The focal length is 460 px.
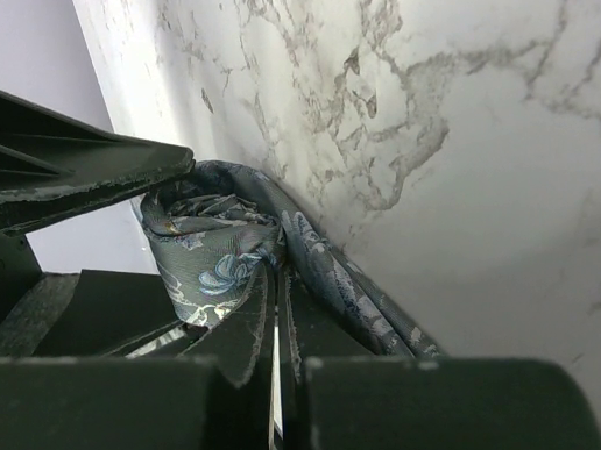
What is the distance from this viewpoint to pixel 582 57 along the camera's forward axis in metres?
0.05

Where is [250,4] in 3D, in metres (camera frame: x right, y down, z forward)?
(-0.013, -0.056, 0.113)

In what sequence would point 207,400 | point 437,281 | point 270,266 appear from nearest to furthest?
point 207,400 → point 437,281 → point 270,266

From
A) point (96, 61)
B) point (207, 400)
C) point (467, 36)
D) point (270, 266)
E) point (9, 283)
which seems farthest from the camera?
point (96, 61)

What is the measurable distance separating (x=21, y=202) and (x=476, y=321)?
115 millimetres

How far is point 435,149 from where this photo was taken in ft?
0.25

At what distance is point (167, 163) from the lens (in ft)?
0.46

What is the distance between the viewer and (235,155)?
0.550 ft

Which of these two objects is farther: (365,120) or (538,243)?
(365,120)

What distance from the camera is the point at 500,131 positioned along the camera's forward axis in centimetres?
6.4

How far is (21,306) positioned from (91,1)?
0.822 feet

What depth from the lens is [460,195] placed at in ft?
0.25

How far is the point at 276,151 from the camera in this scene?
134 millimetres

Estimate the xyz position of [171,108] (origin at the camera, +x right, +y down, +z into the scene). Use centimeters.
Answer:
(-6.6, -6.0, 23.0)

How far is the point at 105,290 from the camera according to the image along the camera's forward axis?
0.18 m

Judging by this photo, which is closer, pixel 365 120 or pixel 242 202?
pixel 365 120

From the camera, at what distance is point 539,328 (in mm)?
72

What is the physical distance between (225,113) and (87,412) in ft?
0.46

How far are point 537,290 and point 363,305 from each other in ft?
0.15

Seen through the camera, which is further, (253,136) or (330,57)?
(253,136)

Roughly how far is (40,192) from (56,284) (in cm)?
8.2

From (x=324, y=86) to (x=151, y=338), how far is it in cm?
11.7

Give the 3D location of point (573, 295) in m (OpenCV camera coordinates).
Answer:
(0.038, 0.010, 0.064)
